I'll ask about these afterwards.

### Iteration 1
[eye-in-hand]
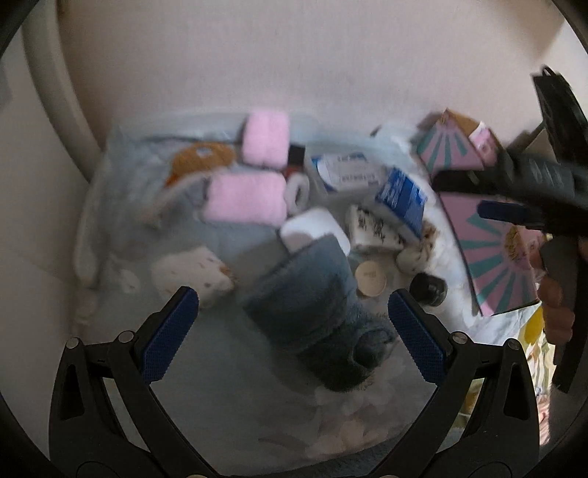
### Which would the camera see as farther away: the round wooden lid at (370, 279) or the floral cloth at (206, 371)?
The round wooden lid.


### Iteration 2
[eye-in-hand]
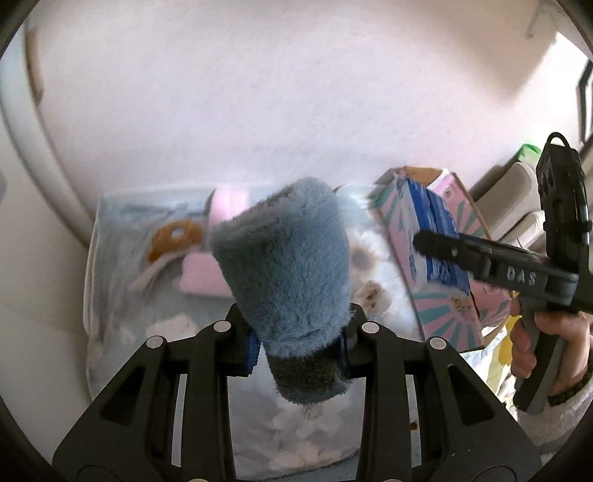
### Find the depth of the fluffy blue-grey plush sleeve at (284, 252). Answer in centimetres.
6.6 cm.

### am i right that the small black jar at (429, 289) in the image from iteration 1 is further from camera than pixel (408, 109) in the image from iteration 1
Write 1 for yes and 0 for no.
0

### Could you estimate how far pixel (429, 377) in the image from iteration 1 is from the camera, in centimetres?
6.4 cm.


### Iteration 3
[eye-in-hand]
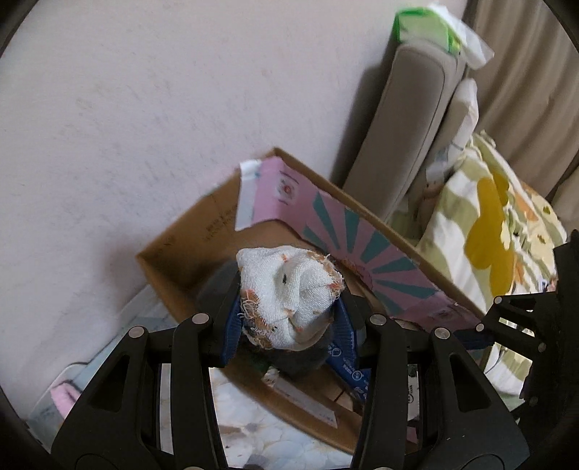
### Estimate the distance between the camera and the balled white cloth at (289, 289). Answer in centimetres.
9.9 cm.

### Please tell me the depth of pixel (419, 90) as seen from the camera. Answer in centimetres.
24.9 cm.

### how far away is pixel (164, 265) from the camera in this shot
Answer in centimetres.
19.9 cm.


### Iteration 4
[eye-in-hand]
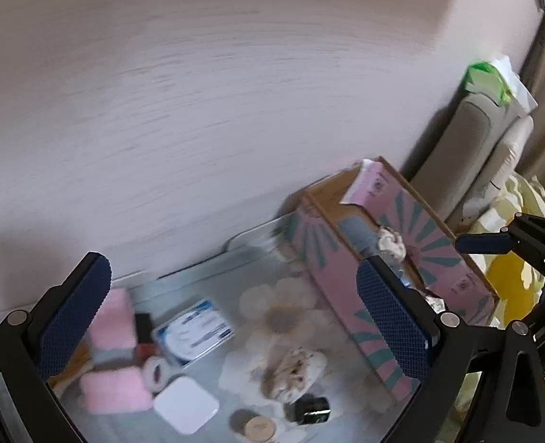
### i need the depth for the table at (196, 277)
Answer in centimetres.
38.5 cm.

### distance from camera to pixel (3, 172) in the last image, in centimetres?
14.0 cm.

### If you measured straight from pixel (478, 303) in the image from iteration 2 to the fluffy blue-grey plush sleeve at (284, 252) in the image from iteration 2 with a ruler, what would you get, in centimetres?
47.8 cm.


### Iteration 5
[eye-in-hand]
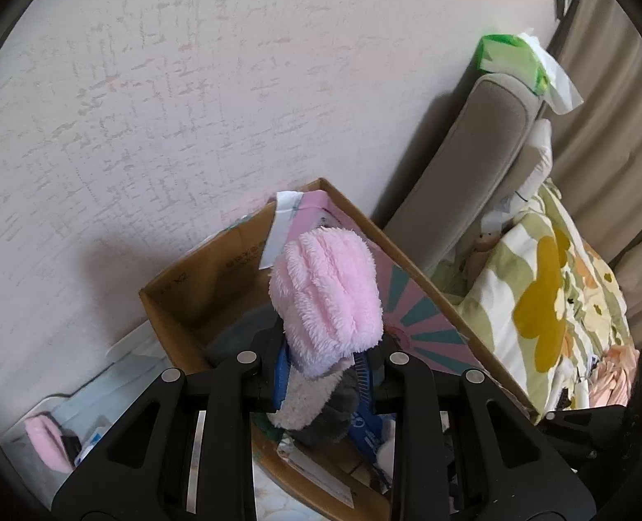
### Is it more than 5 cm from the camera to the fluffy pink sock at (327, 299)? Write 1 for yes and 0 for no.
1

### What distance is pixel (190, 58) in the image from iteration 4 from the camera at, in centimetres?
17.4 cm.

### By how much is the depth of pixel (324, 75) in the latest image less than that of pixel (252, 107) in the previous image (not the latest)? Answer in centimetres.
9.8 cm.

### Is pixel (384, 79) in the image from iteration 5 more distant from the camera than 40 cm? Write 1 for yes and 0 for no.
0

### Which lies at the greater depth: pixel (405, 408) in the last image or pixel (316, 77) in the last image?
Pixel (316, 77) in the last image.

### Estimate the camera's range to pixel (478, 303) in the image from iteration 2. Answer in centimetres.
33.9 cm.

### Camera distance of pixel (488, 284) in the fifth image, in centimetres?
39.3 cm.

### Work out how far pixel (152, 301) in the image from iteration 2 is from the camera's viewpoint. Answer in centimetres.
24.2 cm.

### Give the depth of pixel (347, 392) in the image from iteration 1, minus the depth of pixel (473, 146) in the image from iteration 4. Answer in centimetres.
-34.2 cm.

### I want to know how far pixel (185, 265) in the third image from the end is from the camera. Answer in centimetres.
22.6 cm.

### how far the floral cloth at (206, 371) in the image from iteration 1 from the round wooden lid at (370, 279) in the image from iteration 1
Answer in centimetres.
18.1 cm.

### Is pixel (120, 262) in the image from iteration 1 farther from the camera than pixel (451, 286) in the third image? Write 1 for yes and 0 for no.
1

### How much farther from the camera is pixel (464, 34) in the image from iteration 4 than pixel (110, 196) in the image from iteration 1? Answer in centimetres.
18.5 cm.

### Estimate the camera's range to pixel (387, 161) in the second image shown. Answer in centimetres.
35.5 cm.

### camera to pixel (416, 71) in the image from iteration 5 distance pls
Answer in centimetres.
20.1 cm.

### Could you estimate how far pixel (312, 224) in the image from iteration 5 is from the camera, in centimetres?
24.9 cm.

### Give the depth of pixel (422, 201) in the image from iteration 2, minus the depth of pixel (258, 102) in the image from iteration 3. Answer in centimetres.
11.5 cm.

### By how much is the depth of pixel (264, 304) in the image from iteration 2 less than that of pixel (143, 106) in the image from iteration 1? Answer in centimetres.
13.6 cm.

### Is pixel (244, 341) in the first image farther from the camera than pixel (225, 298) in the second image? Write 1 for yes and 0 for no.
0

